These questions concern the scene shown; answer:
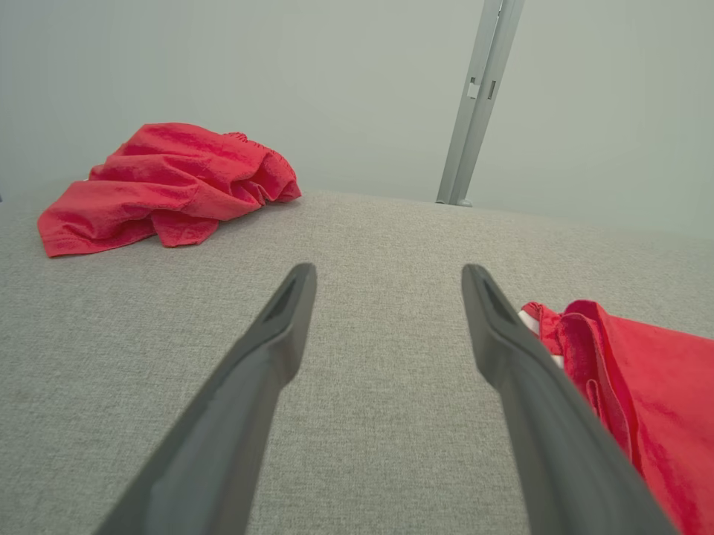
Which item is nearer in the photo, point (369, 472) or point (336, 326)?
point (369, 472)

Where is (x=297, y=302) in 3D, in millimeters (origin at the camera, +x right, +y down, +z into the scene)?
(-14, 8, 89)

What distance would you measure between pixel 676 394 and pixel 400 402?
0.17 metres

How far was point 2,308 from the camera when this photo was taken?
0.824 ft

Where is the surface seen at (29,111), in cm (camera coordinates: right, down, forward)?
(-65.0, -31.0, 71.3)

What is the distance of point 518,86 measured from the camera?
2.293 ft

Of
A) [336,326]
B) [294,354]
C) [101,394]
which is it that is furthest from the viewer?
[336,326]

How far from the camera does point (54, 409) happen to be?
0.20 meters

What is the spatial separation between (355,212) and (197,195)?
0.17 m

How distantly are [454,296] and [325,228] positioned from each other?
0.493ft

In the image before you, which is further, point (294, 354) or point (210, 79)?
point (210, 79)

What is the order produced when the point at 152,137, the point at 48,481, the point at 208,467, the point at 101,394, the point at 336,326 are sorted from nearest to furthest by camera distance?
the point at 208,467 < the point at 48,481 < the point at 101,394 < the point at 336,326 < the point at 152,137

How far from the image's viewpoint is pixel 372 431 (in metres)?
0.21

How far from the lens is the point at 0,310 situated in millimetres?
250

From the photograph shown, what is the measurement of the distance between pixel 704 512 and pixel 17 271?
45.9 centimetres

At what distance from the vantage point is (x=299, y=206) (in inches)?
16.41

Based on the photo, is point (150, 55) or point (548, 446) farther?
point (150, 55)

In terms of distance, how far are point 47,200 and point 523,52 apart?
786mm

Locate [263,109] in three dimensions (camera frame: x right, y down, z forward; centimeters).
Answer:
(-18.5, -31.5, 71.7)

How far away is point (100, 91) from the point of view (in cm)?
69.6

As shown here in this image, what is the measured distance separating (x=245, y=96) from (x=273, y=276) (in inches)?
21.57

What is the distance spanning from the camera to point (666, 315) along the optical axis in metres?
0.32

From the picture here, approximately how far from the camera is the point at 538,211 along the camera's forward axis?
0.85m
